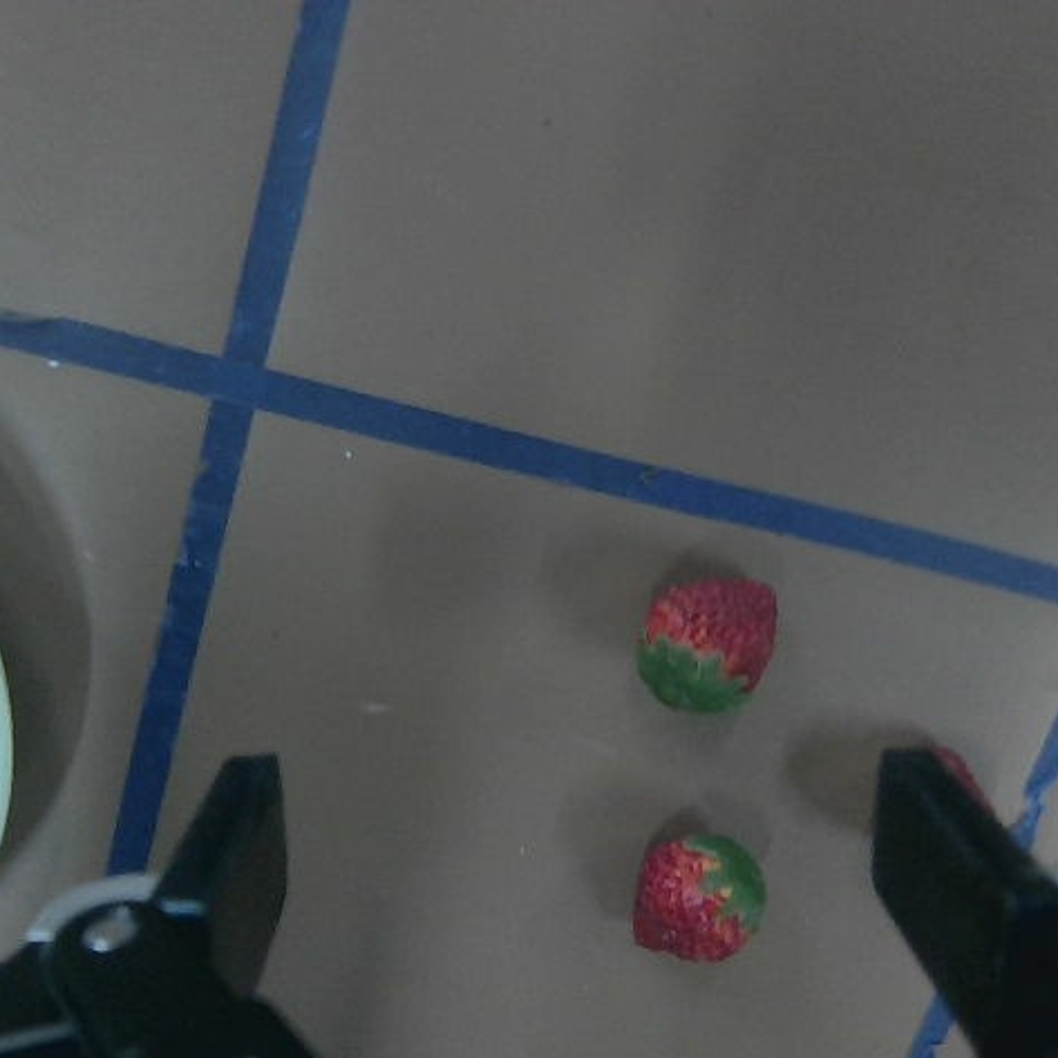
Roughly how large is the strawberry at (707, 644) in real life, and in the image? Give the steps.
Real span ≈ 3.1 cm
Opposite edges: (640, 644), (772, 644)
Span in pixels = 772 - 640 = 132 px
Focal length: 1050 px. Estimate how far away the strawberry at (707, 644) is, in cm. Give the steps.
Depth = focal length × real span / span in pixels = 1050 × 3.1 / 132 = 24.7 cm
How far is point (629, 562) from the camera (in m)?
0.261
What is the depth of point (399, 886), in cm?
27.7
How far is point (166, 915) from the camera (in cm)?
10.8
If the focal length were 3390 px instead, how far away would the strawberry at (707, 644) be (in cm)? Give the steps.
Depth = focal length × real span / span in pixels = 3390 × 3.1 / 132 = 79.6 cm
